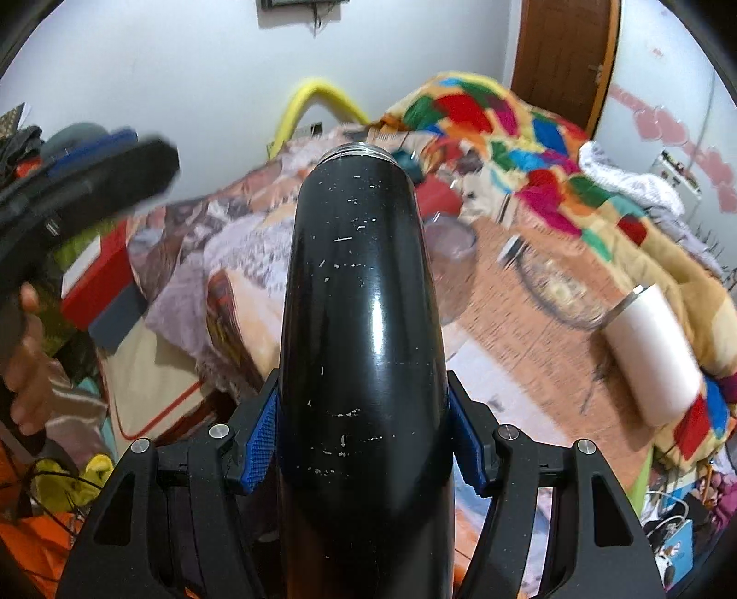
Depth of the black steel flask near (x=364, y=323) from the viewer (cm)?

8.5

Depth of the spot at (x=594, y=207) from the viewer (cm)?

48.9

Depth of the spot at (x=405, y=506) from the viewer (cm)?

6.4

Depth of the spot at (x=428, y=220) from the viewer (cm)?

22.9

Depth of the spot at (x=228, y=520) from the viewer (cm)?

4.2

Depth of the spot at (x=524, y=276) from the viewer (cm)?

28.5

